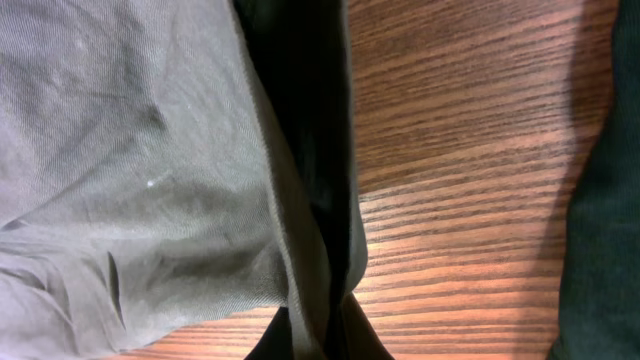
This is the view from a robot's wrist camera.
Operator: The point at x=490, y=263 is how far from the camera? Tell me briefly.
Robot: Estimated at 11.3 centimeters.
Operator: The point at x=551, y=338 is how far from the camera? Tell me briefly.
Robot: Estimated at 12.5 centimeters.
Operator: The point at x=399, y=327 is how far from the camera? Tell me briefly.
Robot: Estimated at 14.8 centimeters.
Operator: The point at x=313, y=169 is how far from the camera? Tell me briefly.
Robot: Estimated at 9.8 centimeters.
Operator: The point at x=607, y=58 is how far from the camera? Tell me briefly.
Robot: Estimated at 7.2 centimeters.
